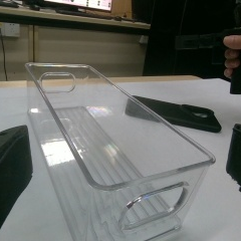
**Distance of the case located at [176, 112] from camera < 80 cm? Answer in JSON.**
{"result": true}

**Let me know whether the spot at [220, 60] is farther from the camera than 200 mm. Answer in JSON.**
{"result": true}

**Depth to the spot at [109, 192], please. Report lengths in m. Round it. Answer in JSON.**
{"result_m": 0.12}

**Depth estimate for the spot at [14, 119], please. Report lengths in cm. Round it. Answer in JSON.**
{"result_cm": 31}

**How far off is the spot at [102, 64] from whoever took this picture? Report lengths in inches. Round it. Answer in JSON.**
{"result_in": 72}

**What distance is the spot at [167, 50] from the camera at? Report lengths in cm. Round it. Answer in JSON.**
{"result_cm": 157}

